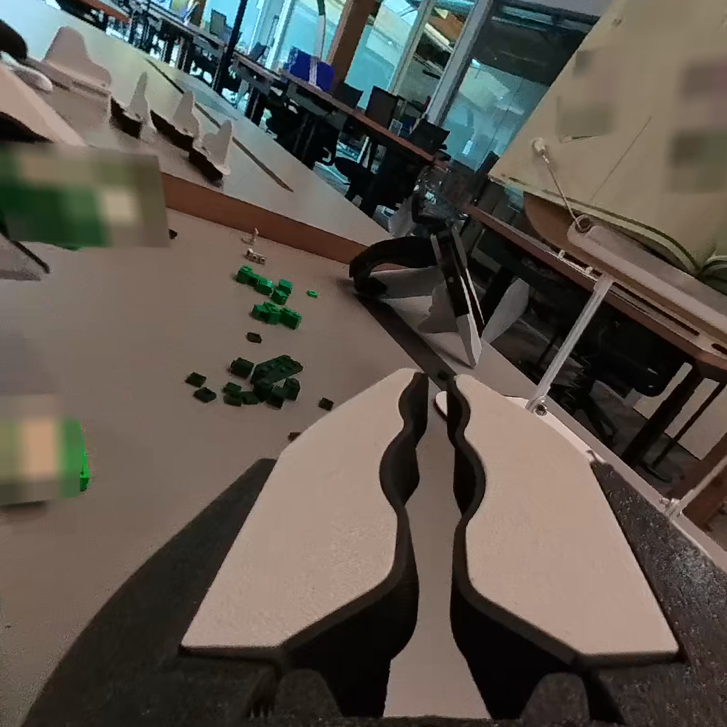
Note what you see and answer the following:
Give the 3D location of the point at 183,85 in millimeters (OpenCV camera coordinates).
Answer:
(-374, -594, 1230)

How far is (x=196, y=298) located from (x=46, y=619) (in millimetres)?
259

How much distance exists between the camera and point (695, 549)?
0.07m

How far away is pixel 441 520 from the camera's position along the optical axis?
0.26 m

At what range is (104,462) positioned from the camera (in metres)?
0.21

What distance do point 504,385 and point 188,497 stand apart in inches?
14.77

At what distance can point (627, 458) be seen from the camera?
183.0 centimetres

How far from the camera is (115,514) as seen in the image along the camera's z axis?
19.0cm

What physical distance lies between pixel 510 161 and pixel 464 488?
0.37 meters

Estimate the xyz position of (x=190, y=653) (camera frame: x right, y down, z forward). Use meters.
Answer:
(-0.021, 0.037, 0.063)

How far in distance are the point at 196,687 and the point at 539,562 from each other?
4.8cm

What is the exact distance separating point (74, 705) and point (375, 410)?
68 mm

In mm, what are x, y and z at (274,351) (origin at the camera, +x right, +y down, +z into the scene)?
(-57, -6, 356)

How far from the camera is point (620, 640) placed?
0.185 feet

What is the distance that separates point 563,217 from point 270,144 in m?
0.82

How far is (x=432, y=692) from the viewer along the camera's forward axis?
0.17m

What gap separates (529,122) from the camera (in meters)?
0.41

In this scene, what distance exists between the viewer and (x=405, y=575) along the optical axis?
0.07 m
